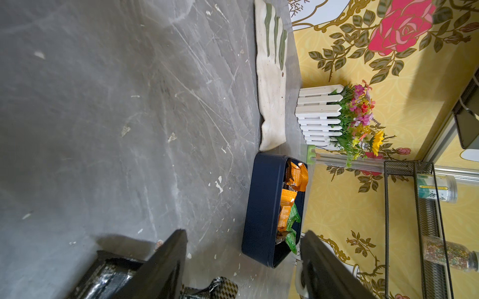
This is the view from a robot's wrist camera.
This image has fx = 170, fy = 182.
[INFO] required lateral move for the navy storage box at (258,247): right
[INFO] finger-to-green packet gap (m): 0.324
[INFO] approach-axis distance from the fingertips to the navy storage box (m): 0.118
